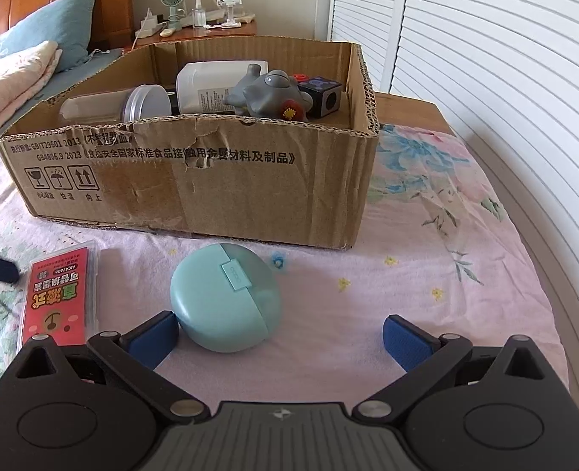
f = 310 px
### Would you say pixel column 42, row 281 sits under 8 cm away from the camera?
no

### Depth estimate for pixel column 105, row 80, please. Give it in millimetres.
255 mm

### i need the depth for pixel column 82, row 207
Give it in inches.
7.1 in

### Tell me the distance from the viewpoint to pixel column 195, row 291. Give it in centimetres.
13.3 cm

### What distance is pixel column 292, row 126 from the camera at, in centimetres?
12.8 cm

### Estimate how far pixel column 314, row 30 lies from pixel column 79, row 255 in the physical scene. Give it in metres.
1.465 m

